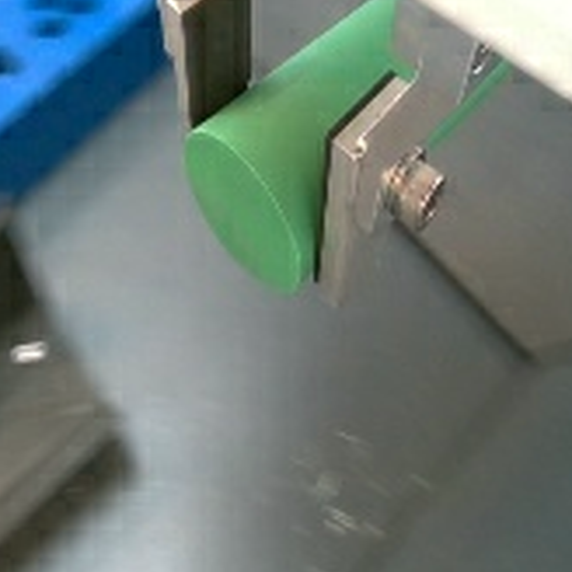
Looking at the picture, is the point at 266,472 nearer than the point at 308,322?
Yes

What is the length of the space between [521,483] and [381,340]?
100 mm

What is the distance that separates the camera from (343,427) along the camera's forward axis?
0.311 metres

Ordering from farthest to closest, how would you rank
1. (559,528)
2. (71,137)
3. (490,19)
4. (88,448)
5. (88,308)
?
(71,137) > (88,308) > (88,448) > (559,528) > (490,19)

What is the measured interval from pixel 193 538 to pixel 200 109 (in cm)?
19.5

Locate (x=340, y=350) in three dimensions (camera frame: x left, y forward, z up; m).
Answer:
(-0.032, 0.332, -0.030)

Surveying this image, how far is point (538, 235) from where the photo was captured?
1.065 feet

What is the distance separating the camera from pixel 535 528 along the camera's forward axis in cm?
24.5

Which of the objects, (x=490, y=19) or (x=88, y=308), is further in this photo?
(x=88, y=308)

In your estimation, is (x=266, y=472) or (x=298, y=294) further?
(x=298, y=294)

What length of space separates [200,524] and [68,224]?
184 millimetres

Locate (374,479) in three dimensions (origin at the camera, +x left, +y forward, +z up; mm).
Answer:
(-48, 298, -79)

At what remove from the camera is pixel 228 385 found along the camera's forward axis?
0.319 m

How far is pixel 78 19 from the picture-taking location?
38.4 centimetres

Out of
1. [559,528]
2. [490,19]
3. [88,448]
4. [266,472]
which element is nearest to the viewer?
[490,19]

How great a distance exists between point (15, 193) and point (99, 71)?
0.287ft

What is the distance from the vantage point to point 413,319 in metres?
0.345

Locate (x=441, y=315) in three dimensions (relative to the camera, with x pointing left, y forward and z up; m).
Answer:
(-0.097, 0.347, -0.014)

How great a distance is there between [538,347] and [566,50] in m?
0.287

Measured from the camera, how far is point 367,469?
301 mm

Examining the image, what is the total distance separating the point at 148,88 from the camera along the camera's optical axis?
0.428 meters

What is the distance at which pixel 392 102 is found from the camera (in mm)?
106
